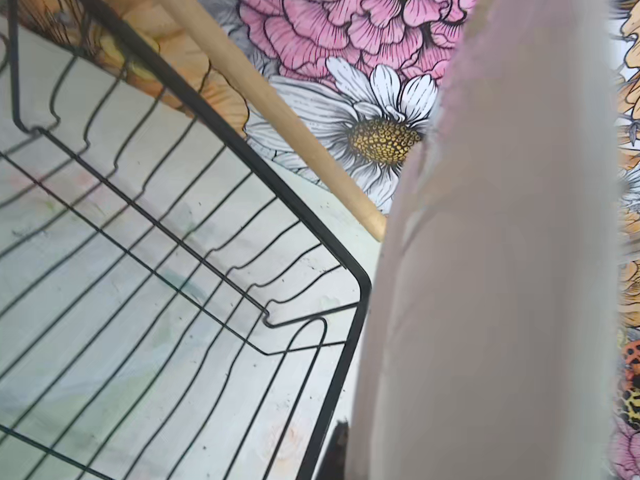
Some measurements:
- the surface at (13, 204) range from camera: 320 millimeters
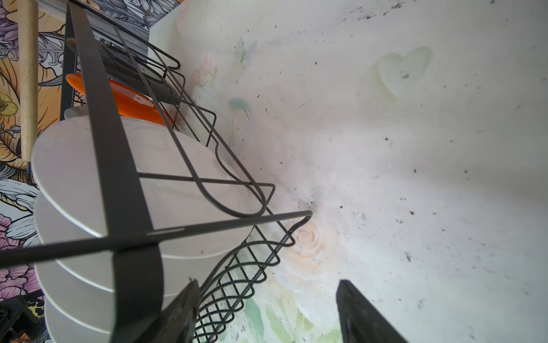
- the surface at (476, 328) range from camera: 119 millimeters
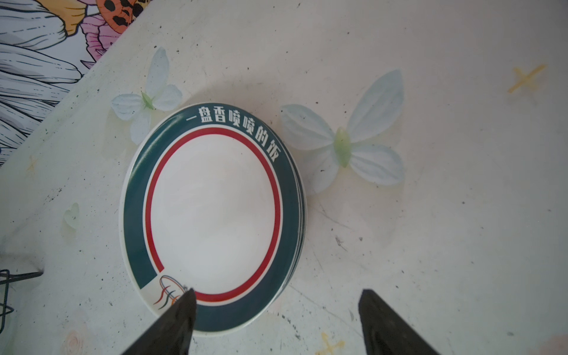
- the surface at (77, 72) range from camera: 300 millimeters
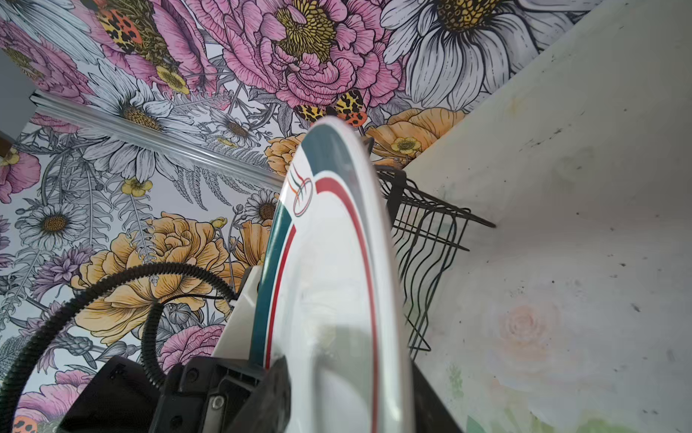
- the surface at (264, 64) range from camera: 456 millimeters
